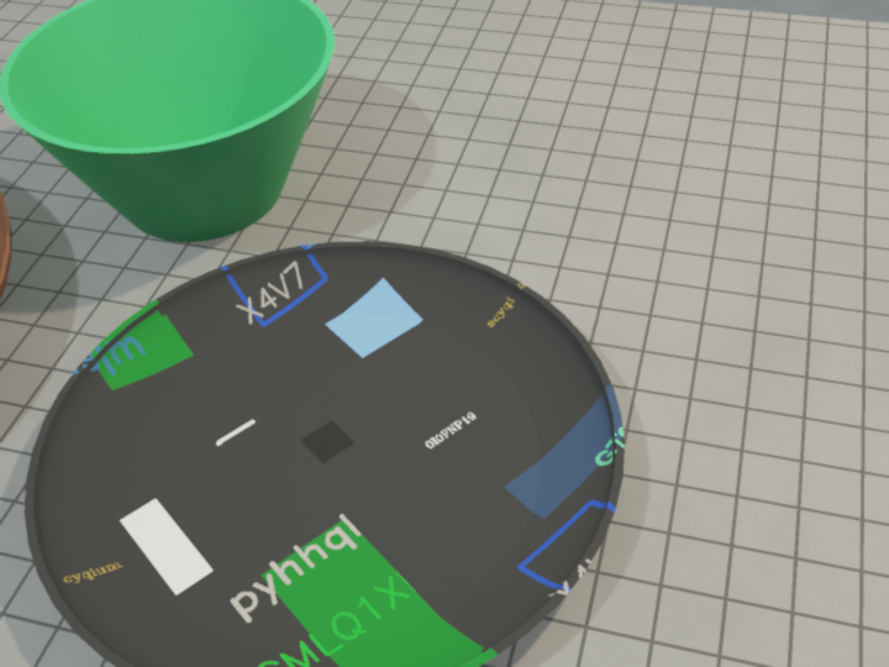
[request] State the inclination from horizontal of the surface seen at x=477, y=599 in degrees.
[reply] 20°
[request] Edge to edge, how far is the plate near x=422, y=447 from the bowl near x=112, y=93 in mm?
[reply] 28 mm
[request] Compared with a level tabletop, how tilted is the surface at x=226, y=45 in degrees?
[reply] 65°
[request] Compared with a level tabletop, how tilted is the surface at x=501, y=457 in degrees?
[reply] 0°
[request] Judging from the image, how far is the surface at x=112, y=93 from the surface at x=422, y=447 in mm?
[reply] 237 mm
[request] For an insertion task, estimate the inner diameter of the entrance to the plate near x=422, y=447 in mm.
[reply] 196 mm
